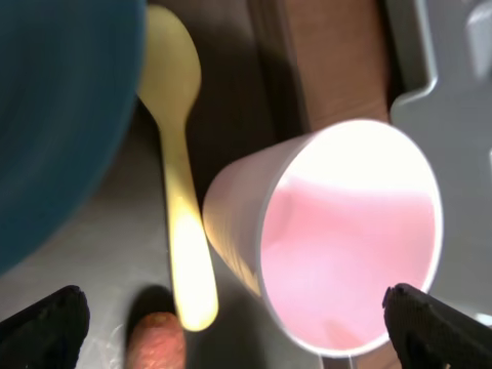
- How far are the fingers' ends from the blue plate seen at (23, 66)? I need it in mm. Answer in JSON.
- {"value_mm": 126}
